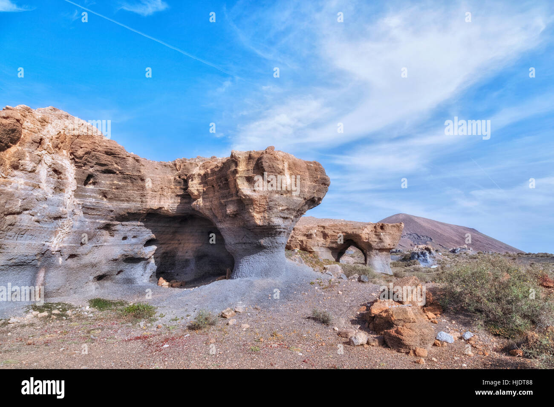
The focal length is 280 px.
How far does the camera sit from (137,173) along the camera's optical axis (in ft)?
41.7

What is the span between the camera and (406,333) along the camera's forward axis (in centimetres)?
630

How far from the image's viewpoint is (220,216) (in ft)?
41.3

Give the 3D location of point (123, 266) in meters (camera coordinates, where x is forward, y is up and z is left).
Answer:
(12.59, -2.85, 6.96)

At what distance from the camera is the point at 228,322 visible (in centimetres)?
827

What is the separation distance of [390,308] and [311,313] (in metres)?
2.51

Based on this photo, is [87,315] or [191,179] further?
[191,179]

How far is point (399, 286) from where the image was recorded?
28.1 ft

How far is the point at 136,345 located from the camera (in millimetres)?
6938

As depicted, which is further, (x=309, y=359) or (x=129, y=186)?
(x=129, y=186)

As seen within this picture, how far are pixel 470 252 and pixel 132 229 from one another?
4724 cm

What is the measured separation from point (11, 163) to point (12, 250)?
2.79 metres

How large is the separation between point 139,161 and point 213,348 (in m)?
9.57

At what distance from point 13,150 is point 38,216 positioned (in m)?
2.25

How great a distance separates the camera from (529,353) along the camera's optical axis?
561 cm

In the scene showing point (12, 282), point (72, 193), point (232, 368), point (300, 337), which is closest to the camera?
point (232, 368)

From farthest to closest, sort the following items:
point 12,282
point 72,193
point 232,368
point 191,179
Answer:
point 191,179 > point 72,193 > point 12,282 > point 232,368

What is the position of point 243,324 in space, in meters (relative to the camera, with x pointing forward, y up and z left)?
(8.02, -3.50, 0.97)

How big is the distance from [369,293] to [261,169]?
5974 mm

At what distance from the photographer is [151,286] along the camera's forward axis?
12656 mm

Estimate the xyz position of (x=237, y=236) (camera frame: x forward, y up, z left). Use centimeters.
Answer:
(1230, -144, 176)

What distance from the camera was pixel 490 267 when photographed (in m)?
8.67

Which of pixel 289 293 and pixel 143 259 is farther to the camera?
pixel 143 259
